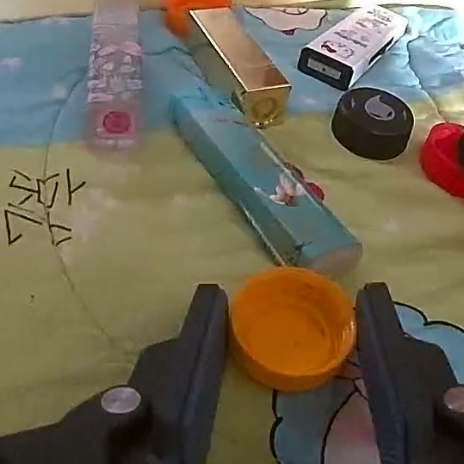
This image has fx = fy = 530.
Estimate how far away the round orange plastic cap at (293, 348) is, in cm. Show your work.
True size ~ 3.0 cm
Edge pixels: (289, 267), (296, 394)
Size in the image = sqrt((296 - 289)**2 + (394 - 267)**2) = 127 px
Distance from the camera = focal length * true size / size in the image = 530 * 3.0 / 127 = 12.5 cm
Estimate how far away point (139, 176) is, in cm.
15.7
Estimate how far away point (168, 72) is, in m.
0.203
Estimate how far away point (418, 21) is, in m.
0.288
